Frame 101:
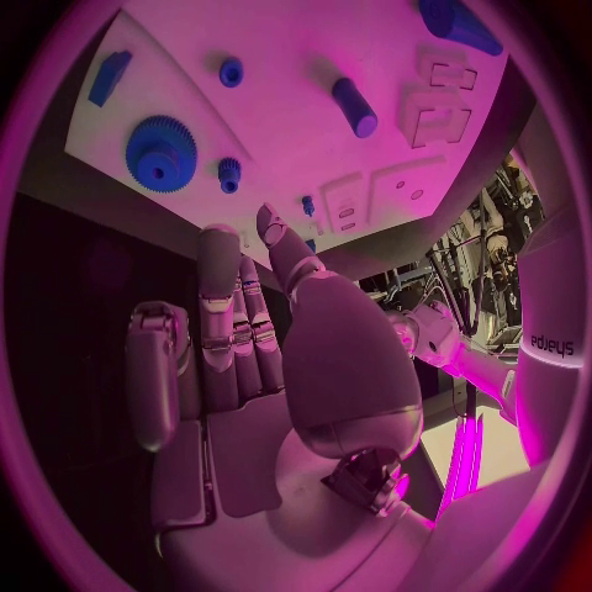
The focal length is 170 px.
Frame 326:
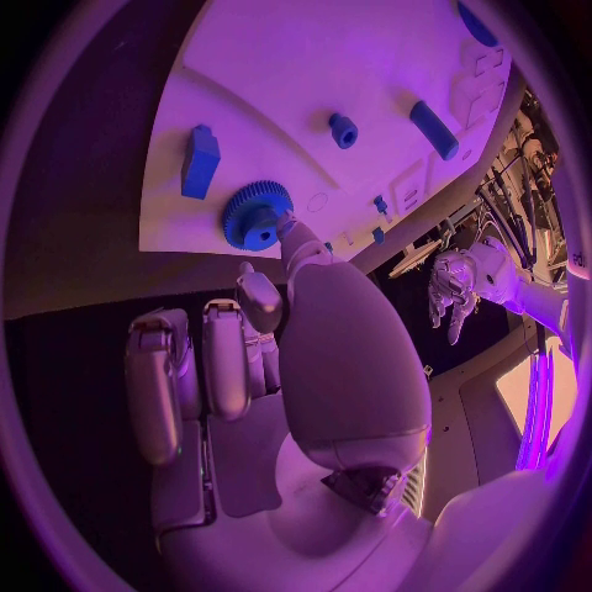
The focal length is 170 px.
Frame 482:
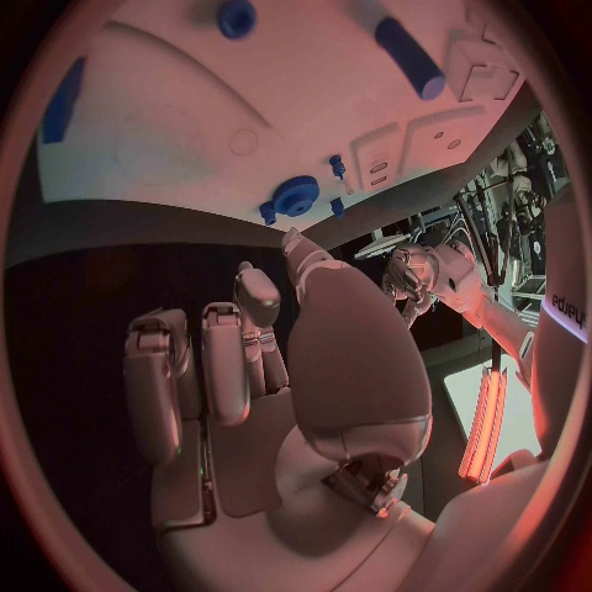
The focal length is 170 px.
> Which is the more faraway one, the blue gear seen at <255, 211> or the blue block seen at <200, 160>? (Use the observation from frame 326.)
the blue gear
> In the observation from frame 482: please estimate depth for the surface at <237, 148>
0.11 m
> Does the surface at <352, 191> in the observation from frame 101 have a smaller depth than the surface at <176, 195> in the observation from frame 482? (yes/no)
no
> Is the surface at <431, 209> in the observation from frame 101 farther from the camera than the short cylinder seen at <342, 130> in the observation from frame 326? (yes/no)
yes
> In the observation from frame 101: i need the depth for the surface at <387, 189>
0.18 m
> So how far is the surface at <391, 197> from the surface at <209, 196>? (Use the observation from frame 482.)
0.36 m
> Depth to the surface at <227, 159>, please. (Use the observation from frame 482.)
0.11 m
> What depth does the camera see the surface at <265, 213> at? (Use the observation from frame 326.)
0.11 m
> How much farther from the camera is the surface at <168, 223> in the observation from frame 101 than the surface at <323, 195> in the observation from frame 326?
0.03 m
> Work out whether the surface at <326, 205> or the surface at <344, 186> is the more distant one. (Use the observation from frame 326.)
the surface at <326, 205>
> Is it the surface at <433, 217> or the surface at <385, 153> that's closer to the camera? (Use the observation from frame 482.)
the surface at <385, 153>
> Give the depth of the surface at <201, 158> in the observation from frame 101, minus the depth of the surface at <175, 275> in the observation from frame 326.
-0.04 m
